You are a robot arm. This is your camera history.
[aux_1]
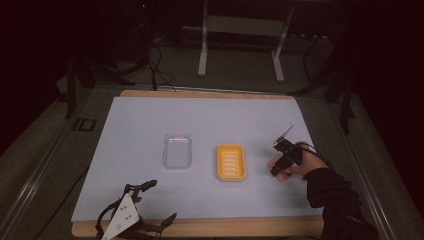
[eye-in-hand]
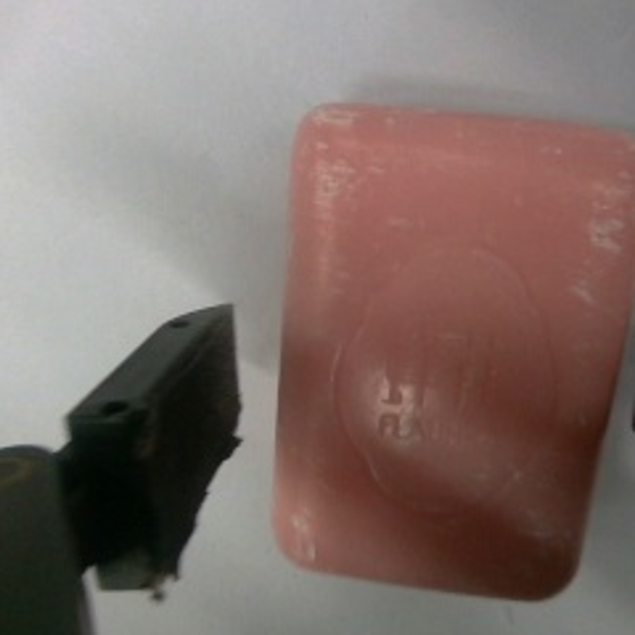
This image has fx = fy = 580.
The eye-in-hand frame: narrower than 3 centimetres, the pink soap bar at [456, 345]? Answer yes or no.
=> no
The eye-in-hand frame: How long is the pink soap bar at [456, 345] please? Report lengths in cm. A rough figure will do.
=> 7
